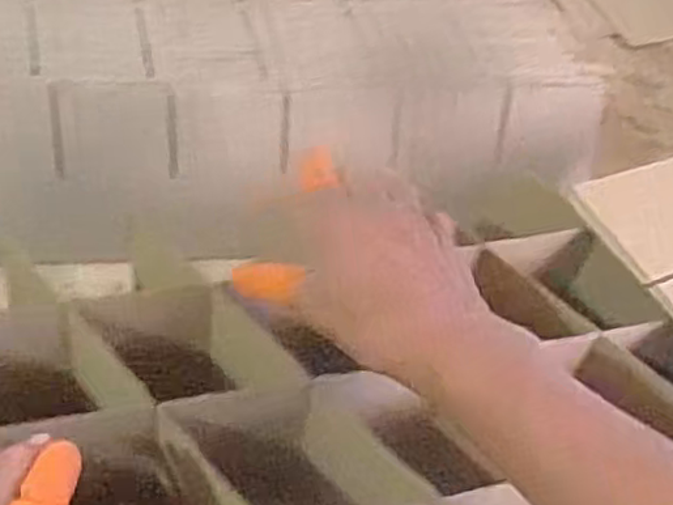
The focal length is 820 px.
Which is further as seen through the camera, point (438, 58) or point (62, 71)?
point (438, 58)

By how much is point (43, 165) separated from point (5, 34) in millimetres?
103

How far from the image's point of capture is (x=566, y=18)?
0.910 m

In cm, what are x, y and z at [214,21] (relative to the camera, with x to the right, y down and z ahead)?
(-9.4, -17.6, 62.8)

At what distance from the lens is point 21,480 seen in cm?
32.5

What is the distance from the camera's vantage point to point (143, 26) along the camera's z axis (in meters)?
0.616

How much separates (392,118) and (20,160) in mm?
276

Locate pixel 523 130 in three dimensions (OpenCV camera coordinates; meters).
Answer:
(0.137, -0.090, 0.636)

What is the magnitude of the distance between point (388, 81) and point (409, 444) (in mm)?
308

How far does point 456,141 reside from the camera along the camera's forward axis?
2.081 ft

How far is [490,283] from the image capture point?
1.662 ft

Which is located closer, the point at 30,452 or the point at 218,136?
the point at 30,452

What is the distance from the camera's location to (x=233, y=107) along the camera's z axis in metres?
0.593

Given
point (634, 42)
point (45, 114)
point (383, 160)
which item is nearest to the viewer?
point (45, 114)

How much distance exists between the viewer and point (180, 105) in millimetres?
587

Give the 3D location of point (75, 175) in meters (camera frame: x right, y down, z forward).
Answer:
(-0.192, -0.056, 0.591)

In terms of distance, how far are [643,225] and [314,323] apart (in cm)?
30.7

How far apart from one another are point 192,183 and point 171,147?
0.032 meters

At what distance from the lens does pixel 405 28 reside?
65.5 centimetres

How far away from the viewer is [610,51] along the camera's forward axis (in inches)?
34.86

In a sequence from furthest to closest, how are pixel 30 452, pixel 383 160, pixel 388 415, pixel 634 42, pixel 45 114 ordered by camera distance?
1. pixel 634 42
2. pixel 383 160
3. pixel 45 114
4. pixel 388 415
5. pixel 30 452

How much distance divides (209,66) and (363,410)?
296mm

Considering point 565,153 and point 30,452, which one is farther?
point 565,153
